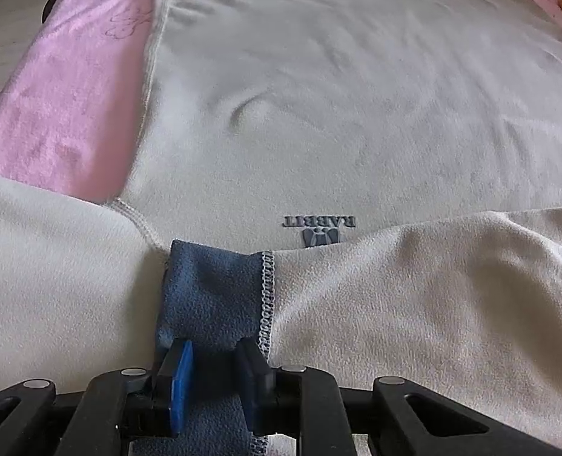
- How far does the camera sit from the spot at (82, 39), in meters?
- 0.32 m.
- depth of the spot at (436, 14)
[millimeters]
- 358 mm.
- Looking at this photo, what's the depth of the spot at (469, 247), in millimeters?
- 189 mm.
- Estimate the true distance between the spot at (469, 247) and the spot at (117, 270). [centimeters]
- 15 cm.
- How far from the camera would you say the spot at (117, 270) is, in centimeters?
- 17 cm.
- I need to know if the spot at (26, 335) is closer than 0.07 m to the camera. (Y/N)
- N.
